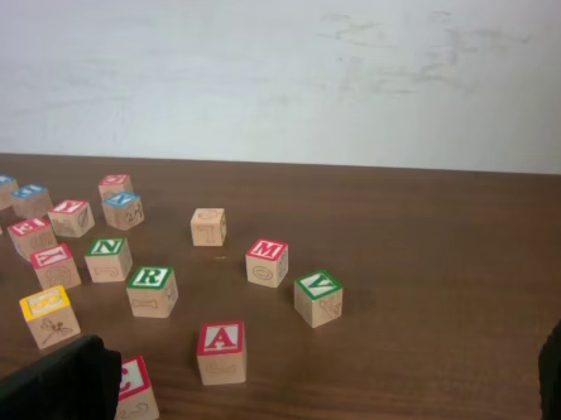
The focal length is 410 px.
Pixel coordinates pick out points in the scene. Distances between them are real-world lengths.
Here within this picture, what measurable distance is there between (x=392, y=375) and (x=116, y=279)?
26.1 centimetres

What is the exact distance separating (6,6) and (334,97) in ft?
1.51

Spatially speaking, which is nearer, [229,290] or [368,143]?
[229,290]

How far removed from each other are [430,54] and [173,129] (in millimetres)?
381

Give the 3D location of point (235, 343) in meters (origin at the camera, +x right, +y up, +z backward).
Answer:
(-0.030, -0.091, -0.282)

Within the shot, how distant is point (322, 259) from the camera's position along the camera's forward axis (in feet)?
1.36

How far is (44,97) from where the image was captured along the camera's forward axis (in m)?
0.64

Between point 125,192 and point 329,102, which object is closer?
point 125,192

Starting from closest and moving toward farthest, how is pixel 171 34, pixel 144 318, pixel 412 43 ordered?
pixel 144 318 < pixel 412 43 < pixel 171 34

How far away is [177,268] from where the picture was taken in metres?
0.41

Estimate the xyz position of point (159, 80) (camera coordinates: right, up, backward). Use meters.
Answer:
(-0.171, 0.186, -0.597)

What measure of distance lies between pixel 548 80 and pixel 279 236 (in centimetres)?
41.2

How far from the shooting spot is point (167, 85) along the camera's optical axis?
1.963 ft

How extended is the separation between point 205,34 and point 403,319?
0.44m

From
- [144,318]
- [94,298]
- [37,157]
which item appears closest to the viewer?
[144,318]

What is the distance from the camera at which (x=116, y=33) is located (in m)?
0.57

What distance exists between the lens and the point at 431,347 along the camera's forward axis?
12.16 inches

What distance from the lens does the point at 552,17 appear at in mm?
480

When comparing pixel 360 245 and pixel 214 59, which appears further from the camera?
pixel 214 59

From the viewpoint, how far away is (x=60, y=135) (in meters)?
0.67

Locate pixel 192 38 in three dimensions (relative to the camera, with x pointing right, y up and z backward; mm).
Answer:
(-117, 232, -561)

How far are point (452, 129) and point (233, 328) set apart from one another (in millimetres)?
438

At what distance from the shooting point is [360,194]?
534 mm
